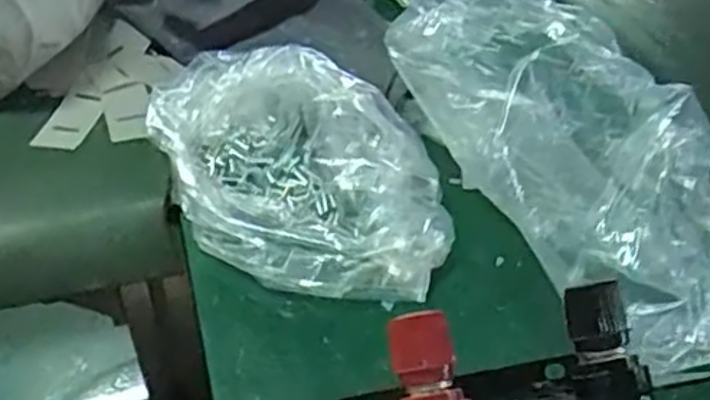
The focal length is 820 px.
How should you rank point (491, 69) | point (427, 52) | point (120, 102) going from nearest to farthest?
point (491, 69) → point (427, 52) → point (120, 102)

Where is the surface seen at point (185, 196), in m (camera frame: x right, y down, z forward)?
(-0.085, -0.002, 0.418)

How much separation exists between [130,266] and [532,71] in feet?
0.69

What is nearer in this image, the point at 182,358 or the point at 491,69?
the point at 491,69

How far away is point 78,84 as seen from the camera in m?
0.48

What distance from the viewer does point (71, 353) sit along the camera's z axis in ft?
1.58

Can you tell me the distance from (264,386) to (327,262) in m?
0.07

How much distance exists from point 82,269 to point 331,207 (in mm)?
123

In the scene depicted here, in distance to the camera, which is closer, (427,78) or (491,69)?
(491,69)

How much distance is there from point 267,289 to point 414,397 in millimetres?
197

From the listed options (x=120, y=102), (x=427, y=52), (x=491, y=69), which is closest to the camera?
(x=491, y=69)

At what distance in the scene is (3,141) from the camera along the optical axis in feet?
1.49

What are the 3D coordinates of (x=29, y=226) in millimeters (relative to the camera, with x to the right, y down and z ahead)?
(-159, 13, 412)

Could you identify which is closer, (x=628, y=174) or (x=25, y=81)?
(x=628, y=174)

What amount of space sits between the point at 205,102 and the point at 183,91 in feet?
0.04

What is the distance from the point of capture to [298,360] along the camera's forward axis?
35.8cm

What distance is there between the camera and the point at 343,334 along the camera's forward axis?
36.8 centimetres

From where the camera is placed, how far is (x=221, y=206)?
416 mm

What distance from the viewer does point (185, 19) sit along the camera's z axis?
51.5cm

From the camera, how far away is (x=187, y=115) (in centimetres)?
44.6

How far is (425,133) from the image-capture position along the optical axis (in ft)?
1.45

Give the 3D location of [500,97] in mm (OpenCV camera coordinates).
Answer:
(69, -49, 384)

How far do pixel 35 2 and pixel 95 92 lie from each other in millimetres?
59
